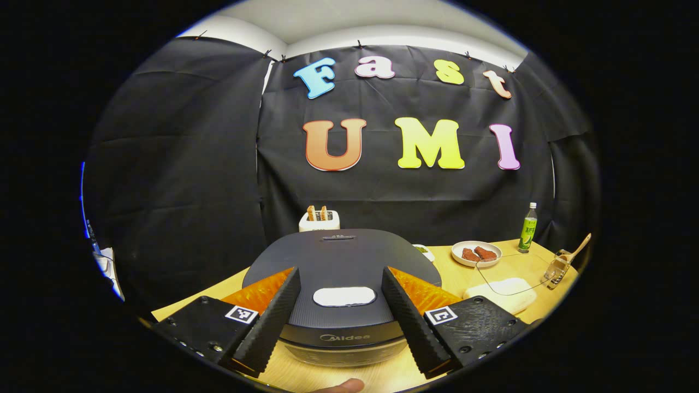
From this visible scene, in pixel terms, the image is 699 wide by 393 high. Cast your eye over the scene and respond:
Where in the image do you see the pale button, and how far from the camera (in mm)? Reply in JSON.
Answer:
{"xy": [344, 296], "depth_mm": 126}

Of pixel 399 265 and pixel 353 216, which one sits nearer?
pixel 399 265

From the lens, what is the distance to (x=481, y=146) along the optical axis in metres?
0.692

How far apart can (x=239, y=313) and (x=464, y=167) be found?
3.181ft

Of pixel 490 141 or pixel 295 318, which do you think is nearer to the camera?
pixel 295 318

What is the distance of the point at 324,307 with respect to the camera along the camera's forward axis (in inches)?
4.40

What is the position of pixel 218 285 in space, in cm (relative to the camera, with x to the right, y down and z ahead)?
(-34.0, 26.2, 30.3)

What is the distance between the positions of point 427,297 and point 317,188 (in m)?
0.763

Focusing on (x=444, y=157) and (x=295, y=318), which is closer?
(x=295, y=318)

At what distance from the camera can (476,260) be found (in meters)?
0.435

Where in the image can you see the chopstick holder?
[557,268]

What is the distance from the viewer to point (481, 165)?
2.301ft

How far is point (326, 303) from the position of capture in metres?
0.116

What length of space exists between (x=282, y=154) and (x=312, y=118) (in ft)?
0.871

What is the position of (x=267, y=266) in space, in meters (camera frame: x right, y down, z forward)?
(-0.091, 0.088, 0.168)

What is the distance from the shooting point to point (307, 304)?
0.114 metres

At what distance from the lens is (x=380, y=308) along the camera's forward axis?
4.32 inches

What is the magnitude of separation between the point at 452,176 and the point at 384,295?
822mm

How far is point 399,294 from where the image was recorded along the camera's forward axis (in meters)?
0.099
